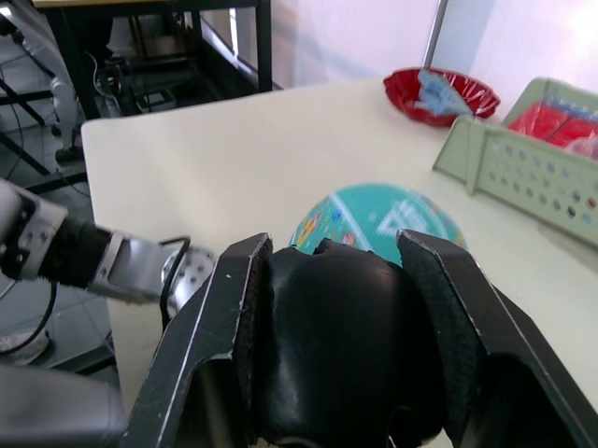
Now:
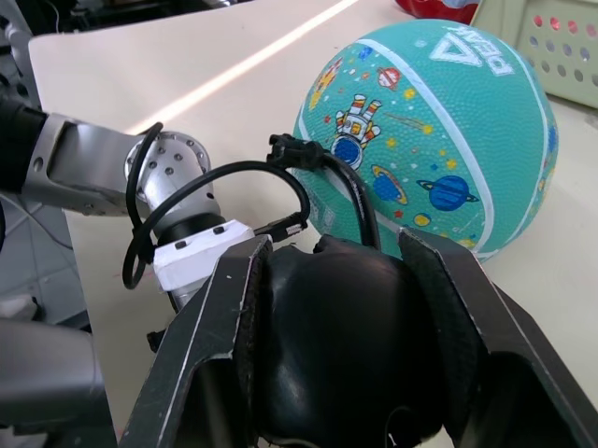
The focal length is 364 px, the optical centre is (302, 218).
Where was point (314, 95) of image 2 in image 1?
[300, 237]
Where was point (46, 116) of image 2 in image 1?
[110, 235]
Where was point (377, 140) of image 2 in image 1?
hidden
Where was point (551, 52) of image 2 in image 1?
[508, 172]
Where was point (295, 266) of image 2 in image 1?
on the gripper
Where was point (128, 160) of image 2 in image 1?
[164, 268]
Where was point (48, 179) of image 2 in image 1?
[108, 283]
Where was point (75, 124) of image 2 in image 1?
[128, 240]
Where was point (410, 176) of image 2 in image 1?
hidden
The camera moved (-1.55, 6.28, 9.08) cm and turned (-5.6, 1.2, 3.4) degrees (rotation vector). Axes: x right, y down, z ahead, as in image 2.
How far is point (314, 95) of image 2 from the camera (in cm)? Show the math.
In image 1: (300, 237)
Lens distortion: small
Without the rotation = (300, 237) rotated by (5.6, -1.2, -3.4) degrees = (292, 202)
Shift in y = 202 - 95 = 107 px
Pixels from centre = 202 - 218 = -16 px
Depth = (focal length * move down - pixels from centre * move ahead) / shift = (364 * 6.28 - (-16) * 9.08) / 107 = (2285.92 - (-145.28)) / 107 = 2431.2 / 107 = 22.7 cm
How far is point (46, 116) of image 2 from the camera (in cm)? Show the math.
In image 1: (110, 235)
Lens distortion: too large to triangulate
Estimated depth ~ 23.2 cm
